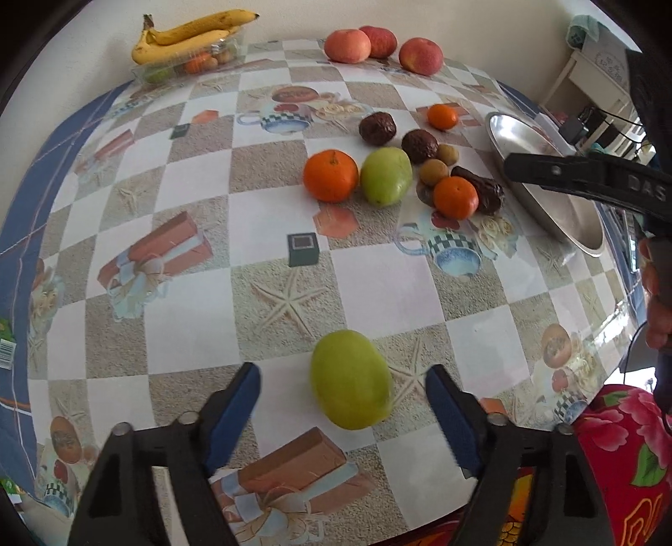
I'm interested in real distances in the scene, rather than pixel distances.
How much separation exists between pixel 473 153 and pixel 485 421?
0.927 ft

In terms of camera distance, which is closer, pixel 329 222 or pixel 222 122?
pixel 329 222

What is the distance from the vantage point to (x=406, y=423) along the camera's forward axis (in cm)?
13.5

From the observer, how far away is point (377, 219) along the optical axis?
0.179m

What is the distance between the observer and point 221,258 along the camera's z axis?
15.3 cm

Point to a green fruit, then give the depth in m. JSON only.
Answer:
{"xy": [351, 384], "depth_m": 0.107}

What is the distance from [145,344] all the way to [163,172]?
0.150 metres

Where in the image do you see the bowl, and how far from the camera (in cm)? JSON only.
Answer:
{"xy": [546, 198], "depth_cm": 23.9}

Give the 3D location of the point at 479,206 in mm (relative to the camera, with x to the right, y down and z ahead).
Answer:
(118, -76, 188)

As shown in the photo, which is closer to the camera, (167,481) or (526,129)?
(167,481)

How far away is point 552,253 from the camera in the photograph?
0.206m

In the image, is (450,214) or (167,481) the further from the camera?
(450,214)

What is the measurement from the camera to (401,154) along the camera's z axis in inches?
6.35

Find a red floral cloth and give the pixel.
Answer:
(622, 454)

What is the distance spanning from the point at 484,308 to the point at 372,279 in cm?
8.8

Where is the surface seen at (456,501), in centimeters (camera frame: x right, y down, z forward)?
(7.7, 13.7, 11.7)

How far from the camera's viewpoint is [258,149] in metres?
0.189

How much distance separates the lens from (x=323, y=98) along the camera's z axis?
0.227 metres

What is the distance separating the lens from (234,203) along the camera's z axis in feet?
0.550

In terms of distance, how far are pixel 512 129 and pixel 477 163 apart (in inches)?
5.50
